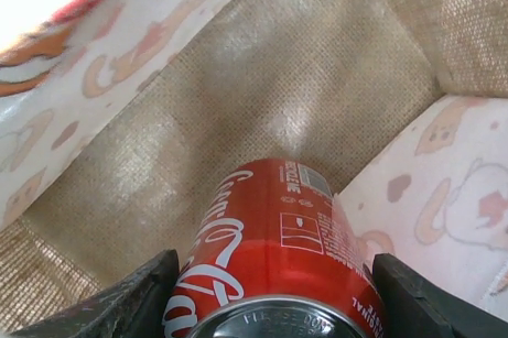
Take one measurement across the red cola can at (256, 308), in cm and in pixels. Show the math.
Physical size ≈ 5.5 cm
Endpoints: (166, 308), (382, 308)
Size in pixels = 382 - 166 = 216 px
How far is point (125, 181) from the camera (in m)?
0.232
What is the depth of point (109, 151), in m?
0.228
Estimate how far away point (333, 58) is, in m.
0.237
